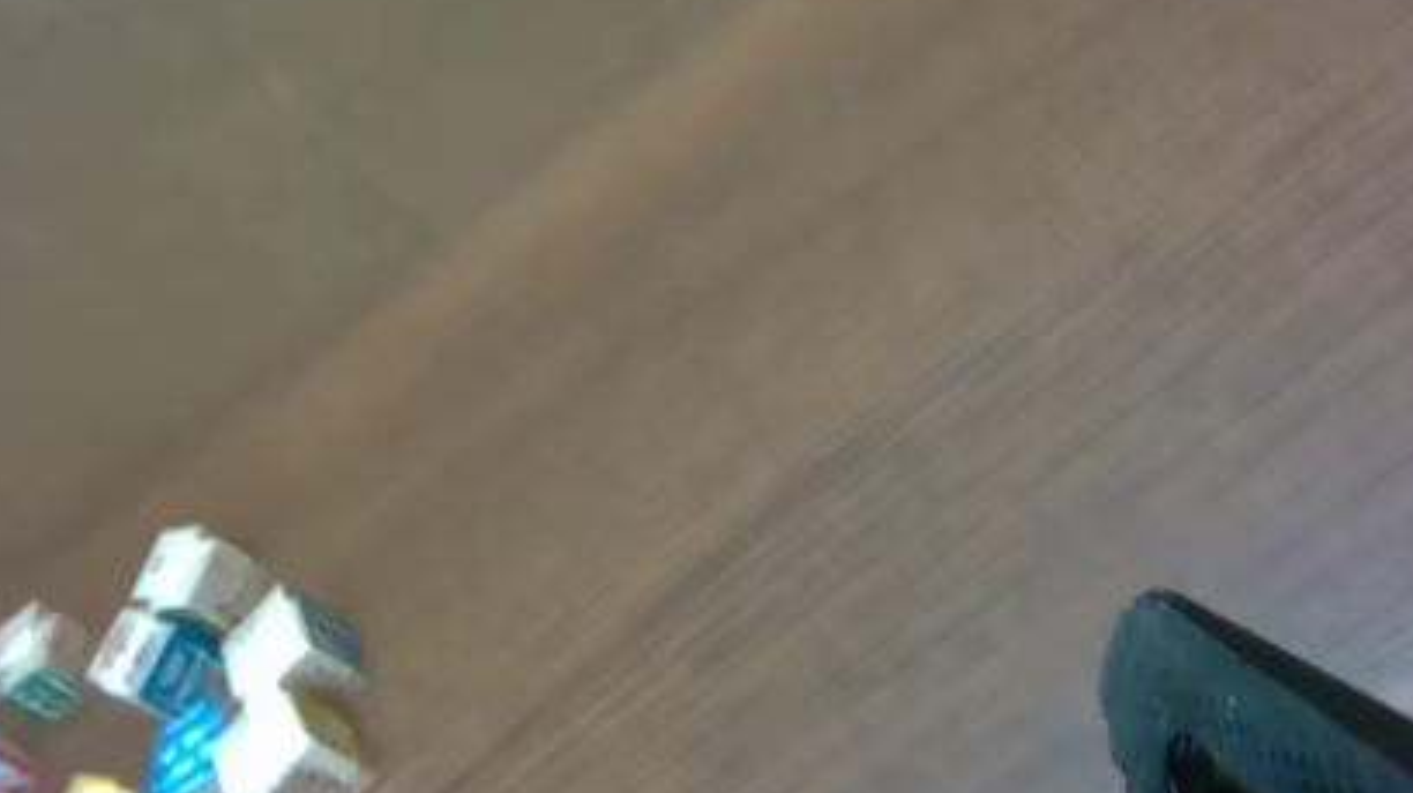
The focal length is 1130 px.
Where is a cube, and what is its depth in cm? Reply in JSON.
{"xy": [292, 649], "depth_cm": 37.0}
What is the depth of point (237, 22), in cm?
49.0
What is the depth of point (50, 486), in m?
0.615
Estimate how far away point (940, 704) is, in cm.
25.2
